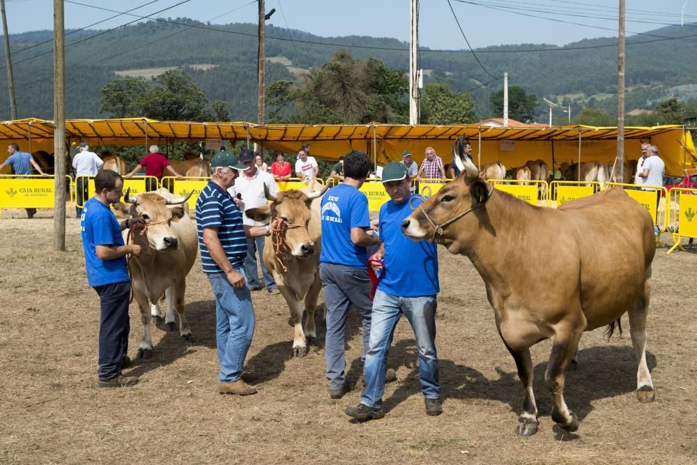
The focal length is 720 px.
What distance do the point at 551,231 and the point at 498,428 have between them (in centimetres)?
159

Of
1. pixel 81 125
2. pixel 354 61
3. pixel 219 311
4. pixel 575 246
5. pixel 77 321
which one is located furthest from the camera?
pixel 354 61

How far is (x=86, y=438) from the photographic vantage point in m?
5.49

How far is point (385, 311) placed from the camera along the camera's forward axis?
584 cm

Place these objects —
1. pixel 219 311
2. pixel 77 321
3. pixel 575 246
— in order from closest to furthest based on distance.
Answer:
pixel 575 246, pixel 219 311, pixel 77 321

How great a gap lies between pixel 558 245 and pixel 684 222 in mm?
10542

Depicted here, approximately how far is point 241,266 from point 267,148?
885 inches

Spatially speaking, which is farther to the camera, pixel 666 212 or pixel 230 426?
pixel 666 212

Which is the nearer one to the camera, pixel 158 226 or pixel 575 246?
pixel 575 246

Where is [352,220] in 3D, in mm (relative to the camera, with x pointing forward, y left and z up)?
(6199, -33, 103)

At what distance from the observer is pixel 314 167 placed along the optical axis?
834 inches

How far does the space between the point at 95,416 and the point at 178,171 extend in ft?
60.8

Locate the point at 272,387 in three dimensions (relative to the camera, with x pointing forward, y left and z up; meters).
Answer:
(6.80, 0.72, -1.47)

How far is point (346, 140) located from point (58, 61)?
569 inches

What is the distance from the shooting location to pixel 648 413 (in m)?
5.94

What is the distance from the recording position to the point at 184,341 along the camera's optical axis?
334 inches

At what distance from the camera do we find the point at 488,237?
541 centimetres

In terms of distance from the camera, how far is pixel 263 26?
2734cm

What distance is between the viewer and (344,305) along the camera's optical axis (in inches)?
254

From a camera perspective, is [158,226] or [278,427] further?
[158,226]

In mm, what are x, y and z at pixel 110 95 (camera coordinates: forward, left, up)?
(79688, 26485, 15279)

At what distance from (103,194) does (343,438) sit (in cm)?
320

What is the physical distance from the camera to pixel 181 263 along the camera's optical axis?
8.35m
